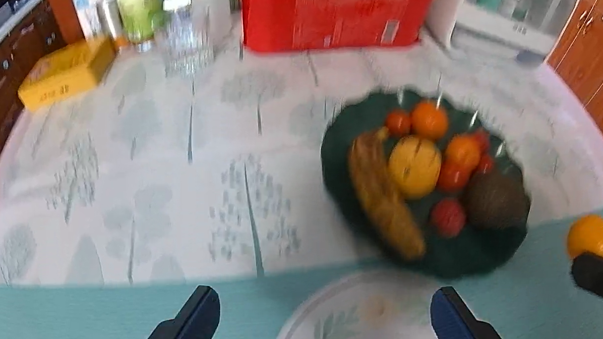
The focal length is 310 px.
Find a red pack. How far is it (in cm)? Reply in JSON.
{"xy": [297, 9], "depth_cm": 33.1}
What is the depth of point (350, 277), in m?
0.261
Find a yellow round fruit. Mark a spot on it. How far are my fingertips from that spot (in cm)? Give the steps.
Where the fingertips would meet: pixel (320, 288), depth ≈ 13.1 cm
Yellow round fruit: pixel (415, 158), depth ≈ 25.9 cm
Ahead = object depth − fingertip depth = 25.9 − 13.1 = 12.8 cm
Right of the fingertips ≈ 8.4 cm
Down from the fingertips ≈ -8.0 cm
Distance = √(ahead² + right² + down²) = √(12.8² + 8.4² + (-8.0)²) = 17.3 cm
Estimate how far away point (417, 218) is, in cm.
28.6
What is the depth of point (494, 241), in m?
0.271
